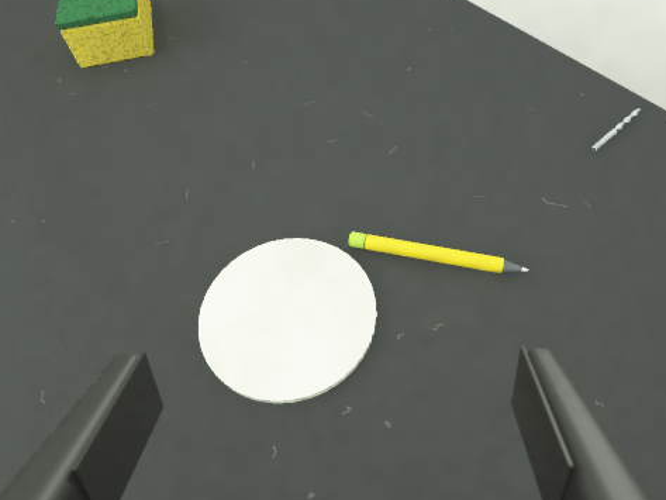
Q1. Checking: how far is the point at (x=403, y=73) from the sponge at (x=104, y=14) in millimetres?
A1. 223

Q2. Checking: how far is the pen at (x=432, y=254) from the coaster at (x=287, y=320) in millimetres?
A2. 82

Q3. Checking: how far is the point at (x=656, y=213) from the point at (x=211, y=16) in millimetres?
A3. 375

